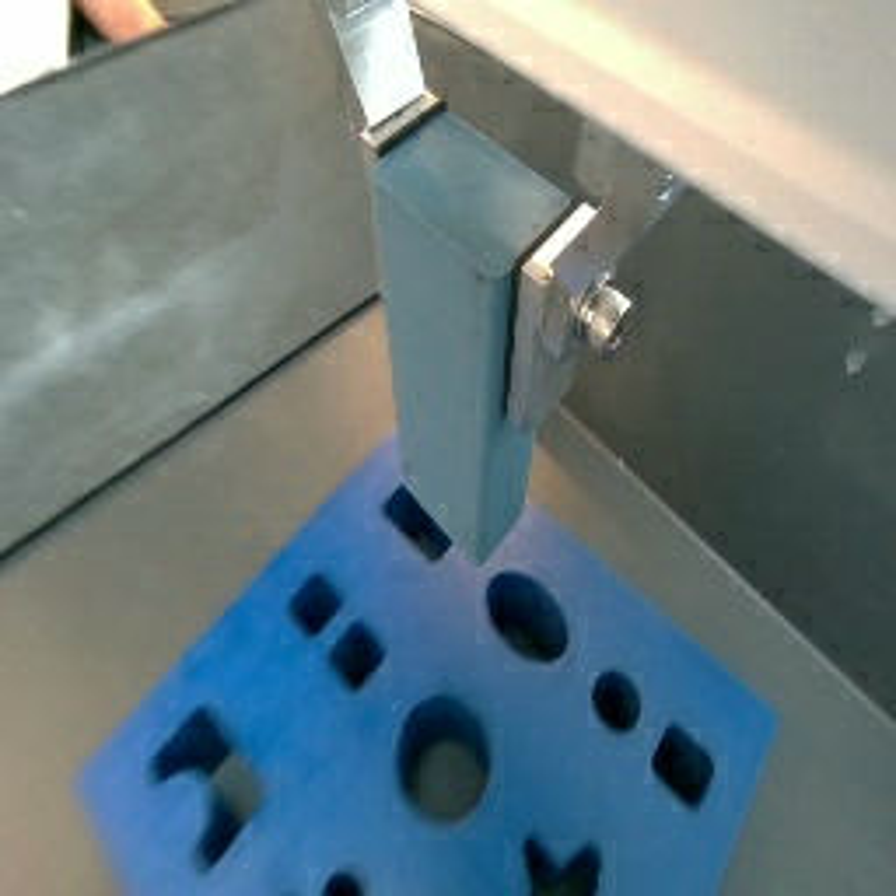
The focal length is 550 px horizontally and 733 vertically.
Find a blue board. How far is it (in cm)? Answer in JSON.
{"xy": [379, 712], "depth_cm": 25.1}
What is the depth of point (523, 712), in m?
0.247
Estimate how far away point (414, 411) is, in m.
0.159
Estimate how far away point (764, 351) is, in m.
0.286
